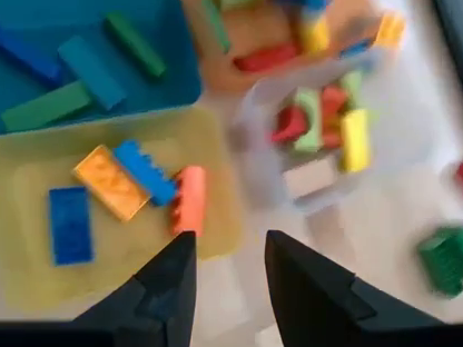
Operator: Tell me if the green block near column 452, row 258 is on the right or left side of the gripper as shown in the photo.
Robot: Right
Operator: vertically in the picture, does the yellow tray near column 1, row 170 go down or up to reach the green block near column 452, row 258?
Robot: Down
Operator: Determine if the green block near column 452, row 258 sits right or left of the yellow tray near column 1, row 170 in the picture.
Robot: Right
Operator: To place the orange tray near column 352, row 15 at the green block near column 452, row 258, would a person move it down or up in the picture?
Robot: Down
